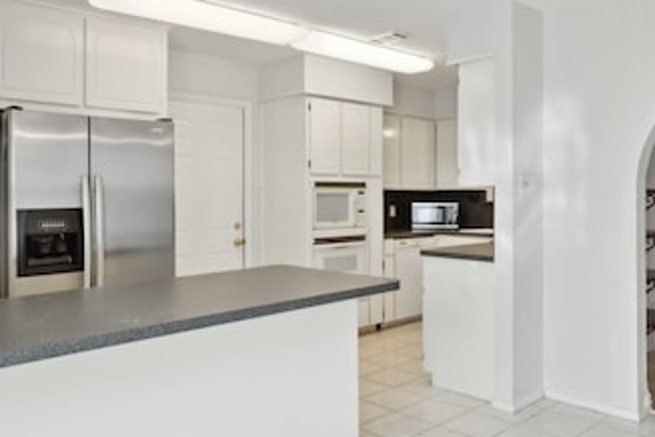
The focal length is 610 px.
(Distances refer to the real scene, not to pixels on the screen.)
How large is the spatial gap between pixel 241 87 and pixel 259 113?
0.92ft

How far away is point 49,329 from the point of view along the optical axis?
1.99 m

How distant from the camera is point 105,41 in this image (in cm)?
377

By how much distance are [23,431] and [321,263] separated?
3200 millimetres

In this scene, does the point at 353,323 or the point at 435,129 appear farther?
the point at 435,129

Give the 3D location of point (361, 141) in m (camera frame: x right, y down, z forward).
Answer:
(0.32, -0.69, 5.30)

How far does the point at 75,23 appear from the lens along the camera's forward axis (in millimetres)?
3665

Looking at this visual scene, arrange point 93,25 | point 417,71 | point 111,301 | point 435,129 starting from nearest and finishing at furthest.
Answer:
point 111,301
point 93,25
point 417,71
point 435,129

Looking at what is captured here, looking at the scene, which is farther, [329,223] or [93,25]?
[329,223]

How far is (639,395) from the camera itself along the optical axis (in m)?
3.30

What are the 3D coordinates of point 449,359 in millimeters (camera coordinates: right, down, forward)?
(819, 926, 3972)

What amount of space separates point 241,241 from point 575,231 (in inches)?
110

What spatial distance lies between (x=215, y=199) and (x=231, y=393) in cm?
281

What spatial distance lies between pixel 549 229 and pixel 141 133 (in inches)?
101

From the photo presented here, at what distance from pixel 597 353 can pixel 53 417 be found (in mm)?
2832

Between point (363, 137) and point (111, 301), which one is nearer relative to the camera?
point (111, 301)

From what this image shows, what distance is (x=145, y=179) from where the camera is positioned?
12.4 feet

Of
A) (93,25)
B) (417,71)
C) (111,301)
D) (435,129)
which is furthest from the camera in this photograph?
(435,129)

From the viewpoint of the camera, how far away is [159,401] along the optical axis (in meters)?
2.27

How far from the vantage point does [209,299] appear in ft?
7.88

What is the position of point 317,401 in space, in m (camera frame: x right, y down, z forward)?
(-0.03, 0.80, 2.73)

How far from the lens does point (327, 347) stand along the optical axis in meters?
2.76

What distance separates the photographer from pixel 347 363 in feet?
9.31
